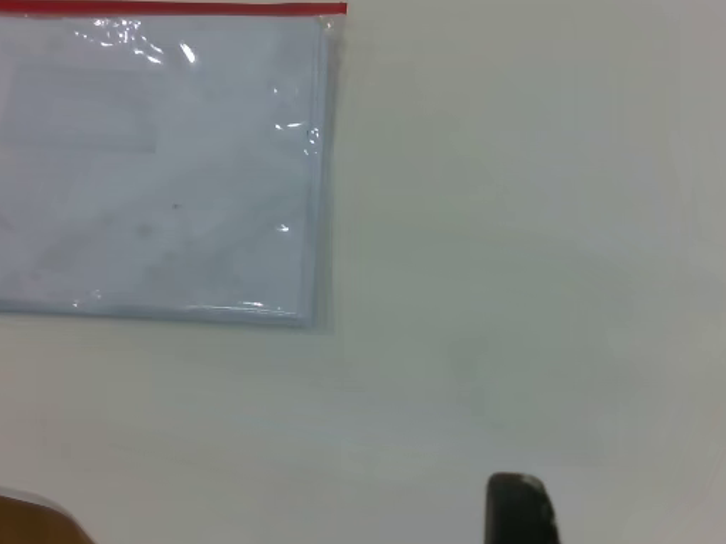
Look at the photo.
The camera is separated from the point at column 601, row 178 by 558 millimetres.
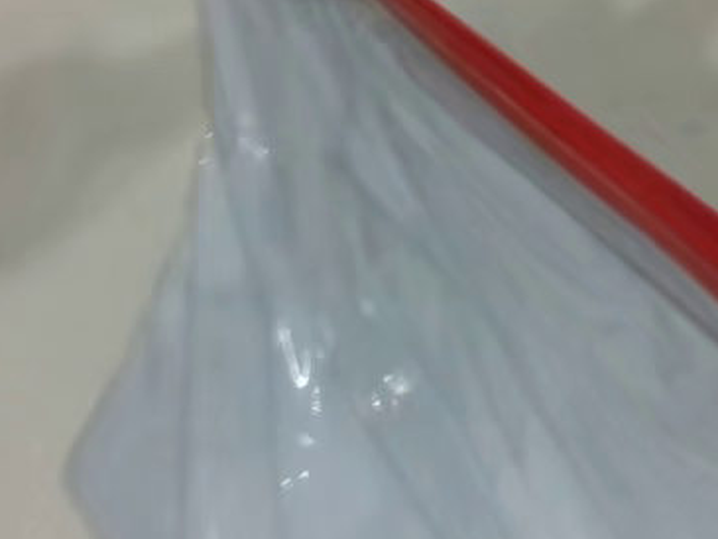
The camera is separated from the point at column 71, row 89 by 518 millimetres.
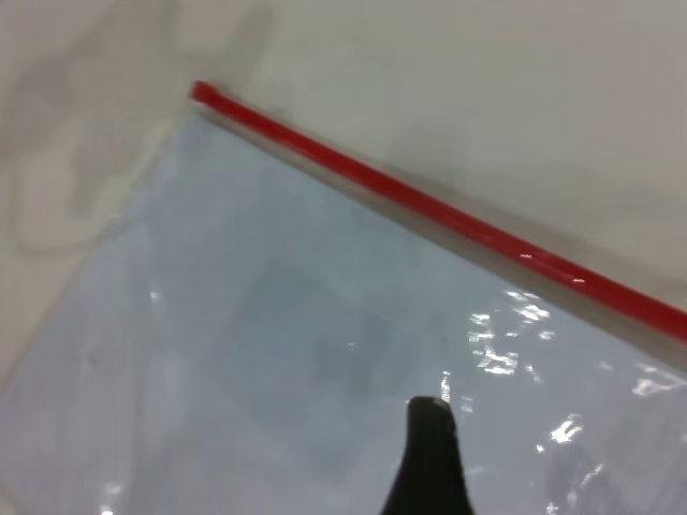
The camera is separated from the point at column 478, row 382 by 232 millimetres.
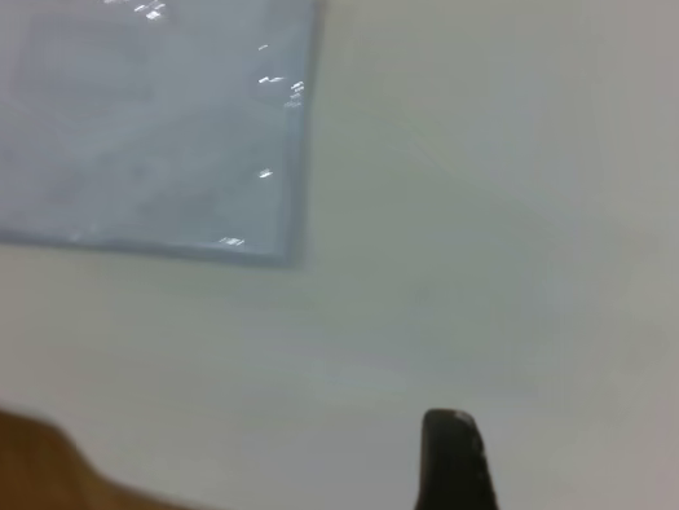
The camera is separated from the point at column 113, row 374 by 450 millimetres.
